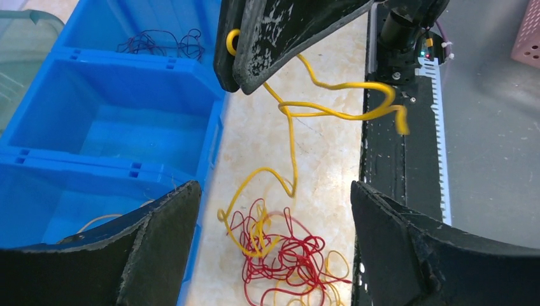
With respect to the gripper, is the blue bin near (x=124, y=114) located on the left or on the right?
left
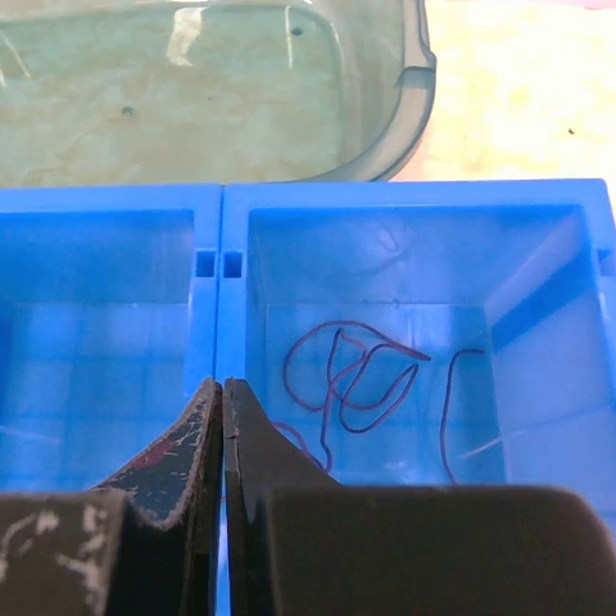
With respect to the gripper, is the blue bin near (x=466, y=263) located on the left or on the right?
right
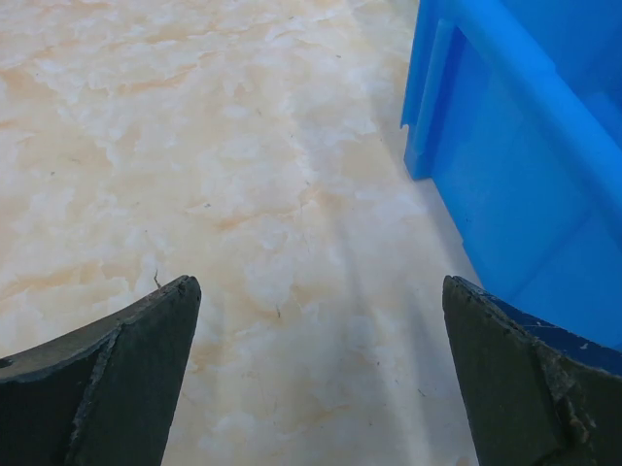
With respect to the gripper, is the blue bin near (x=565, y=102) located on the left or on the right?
right
